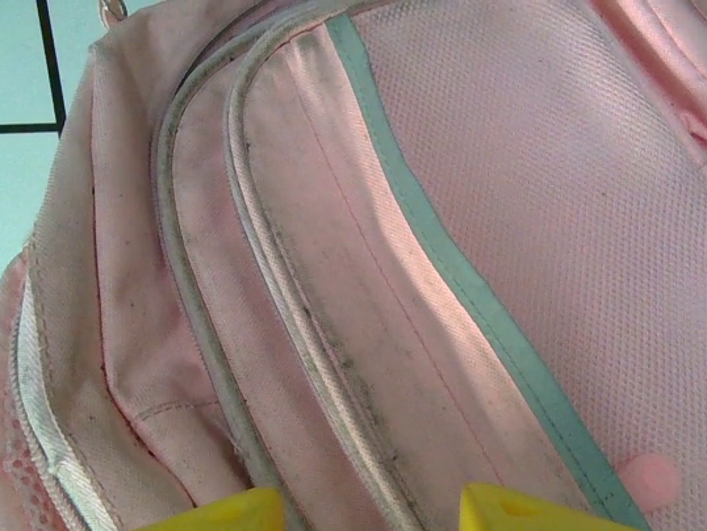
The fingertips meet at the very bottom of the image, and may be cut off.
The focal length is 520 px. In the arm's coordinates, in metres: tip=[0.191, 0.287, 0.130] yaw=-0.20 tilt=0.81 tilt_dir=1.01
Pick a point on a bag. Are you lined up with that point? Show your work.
Bag: pixel (363, 259)
Where the gripper would land if lowered straight down: (311, 500)
Offset right in the image: about 0.014 m
Offset up in the image: about 0.066 m
Image right, in the arm's axes = (cos(yaw), sin(yaw)) = (cos(-0.20), sin(-0.20)) = (0.980, -0.199)
Image up, in the arm's axes = (-sin(yaw), cos(yaw)) = (0.199, 0.980)
Move = offset right * image right + offset up * image up = 0.014 * (0.980, -0.199) + 0.066 * (0.199, 0.980) = (0.027, 0.062) m
Goal = tip + move = (0.191, 0.287) + (0.027, 0.062) = (0.218, 0.349) m
Length of the move = sqrt(0.027^2 + 0.062^2) = 0.068 m
Lined up (within 0.02 m)? 0.068 >= 0.02, so no
